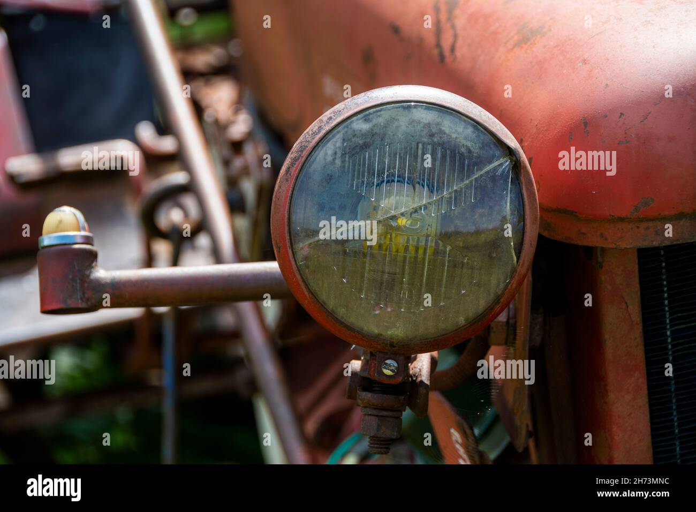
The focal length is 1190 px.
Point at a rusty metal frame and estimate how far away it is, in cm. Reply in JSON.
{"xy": [308, 148], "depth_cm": 73.8}
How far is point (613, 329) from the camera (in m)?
0.816
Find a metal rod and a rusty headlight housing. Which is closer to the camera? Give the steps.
Metal rod: at (189, 285), depth ≈ 89.0 cm
Rusty headlight housing: at (405, 219), depth ≈ 71.2 cm
Depths: 71.2 < 89.0
Closer: rusty headlight housing
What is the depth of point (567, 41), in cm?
82.0
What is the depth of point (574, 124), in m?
0.770
